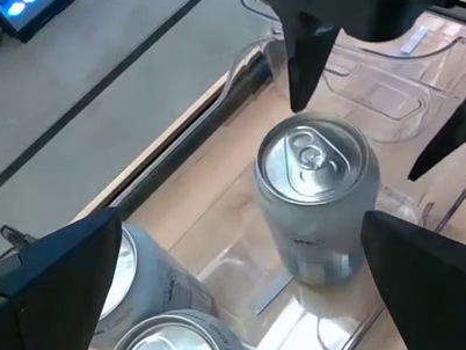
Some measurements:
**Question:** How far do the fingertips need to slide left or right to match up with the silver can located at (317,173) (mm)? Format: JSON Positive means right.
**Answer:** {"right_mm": 43}

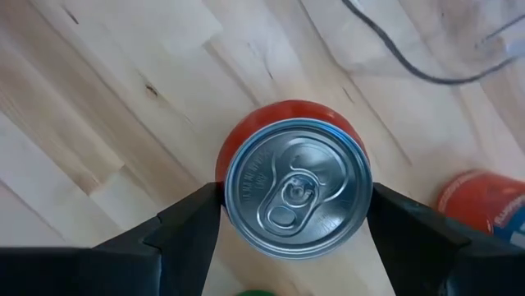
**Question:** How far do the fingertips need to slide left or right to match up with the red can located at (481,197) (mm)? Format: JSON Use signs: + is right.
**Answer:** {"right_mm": 145}

